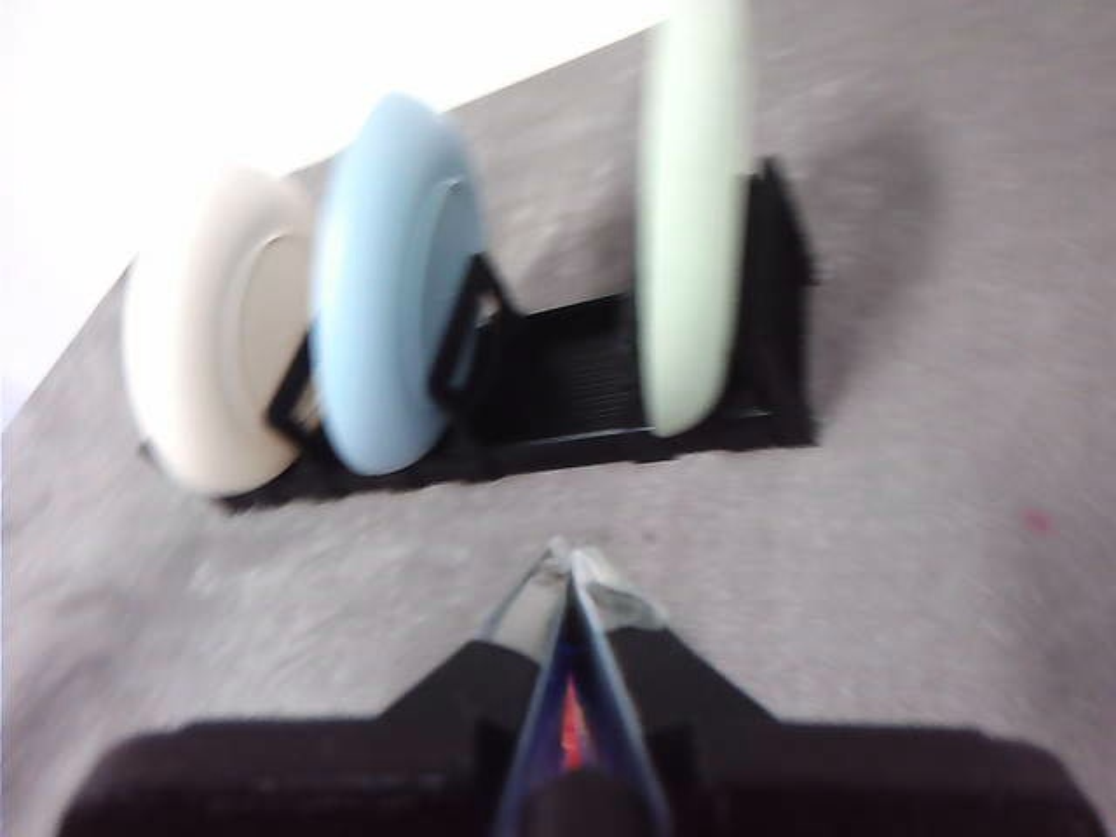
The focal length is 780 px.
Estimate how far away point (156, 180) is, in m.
0.966
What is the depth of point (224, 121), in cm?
88.1
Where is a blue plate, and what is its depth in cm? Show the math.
Position in the image: (401, 234)
Edge pixels: (350, 467), (429, 108)
Span in pixels = sqrt((429 - 350)^2 + (467 - 108)^2) = 368 px
Physical span ≈ 17.5 cm
Depth = focal length * physical span / span in pixels = 780 * 17.5 / 368 = 37.1 cm
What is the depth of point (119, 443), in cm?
69.4
